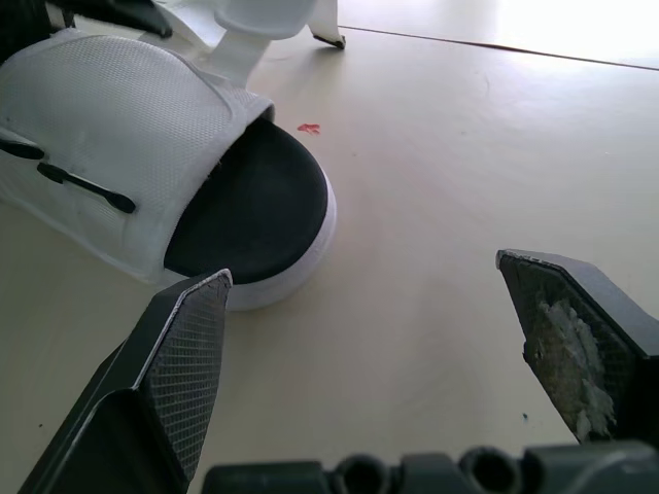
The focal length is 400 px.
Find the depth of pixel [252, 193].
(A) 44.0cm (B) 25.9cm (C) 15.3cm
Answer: (C)
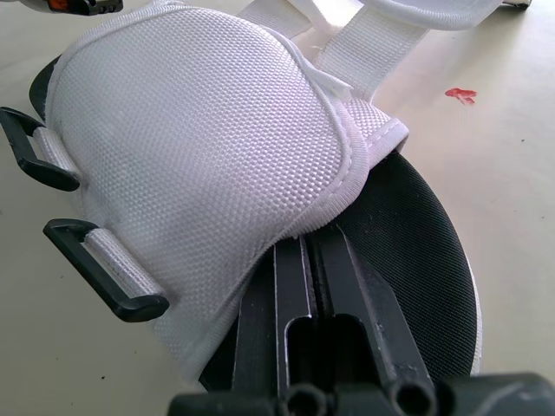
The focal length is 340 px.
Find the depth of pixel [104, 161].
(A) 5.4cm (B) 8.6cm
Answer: (B)
